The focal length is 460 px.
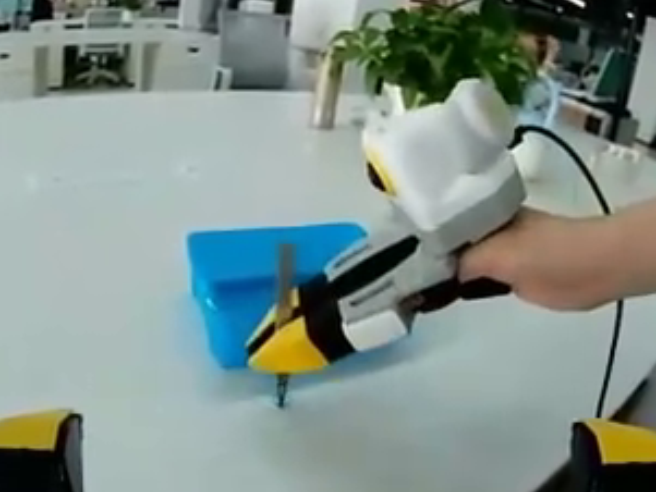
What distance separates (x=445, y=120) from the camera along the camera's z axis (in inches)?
8.30

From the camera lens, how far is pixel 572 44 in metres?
4.595

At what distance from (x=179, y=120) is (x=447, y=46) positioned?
0.544 metres

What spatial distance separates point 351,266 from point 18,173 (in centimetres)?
55.5

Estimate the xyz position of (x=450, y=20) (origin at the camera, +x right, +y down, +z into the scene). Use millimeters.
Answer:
(220, -400, 731)

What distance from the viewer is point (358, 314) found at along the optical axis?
244 millimetres

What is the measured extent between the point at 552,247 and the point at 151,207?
0.458 metres

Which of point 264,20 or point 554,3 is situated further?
point 554,3

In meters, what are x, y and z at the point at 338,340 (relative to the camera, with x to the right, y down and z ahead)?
(0.006, 0.052, 0.250)

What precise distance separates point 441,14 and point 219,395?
0.741 meters

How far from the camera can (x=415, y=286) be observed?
0.774 feet

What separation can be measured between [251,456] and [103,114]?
0.838 metres

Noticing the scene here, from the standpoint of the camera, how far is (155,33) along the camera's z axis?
2.499m

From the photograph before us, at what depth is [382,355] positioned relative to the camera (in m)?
0.367

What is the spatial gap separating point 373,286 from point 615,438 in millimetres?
173

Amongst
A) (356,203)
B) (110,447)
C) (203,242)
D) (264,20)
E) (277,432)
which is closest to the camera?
(110,447)

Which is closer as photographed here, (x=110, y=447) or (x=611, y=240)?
(x=611, y=240)

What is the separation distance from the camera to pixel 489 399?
1.093 ft

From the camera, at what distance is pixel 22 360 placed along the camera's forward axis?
0.937 ft

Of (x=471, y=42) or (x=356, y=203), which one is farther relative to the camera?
(x=471, y=42)

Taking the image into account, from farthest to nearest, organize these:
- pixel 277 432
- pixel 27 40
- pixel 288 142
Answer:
pixel 27 40, pixel 288 142, pixel 277 432

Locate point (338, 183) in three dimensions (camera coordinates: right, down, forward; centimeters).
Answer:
(1.7, -9.4, 69.4)

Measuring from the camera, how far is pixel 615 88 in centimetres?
169.9
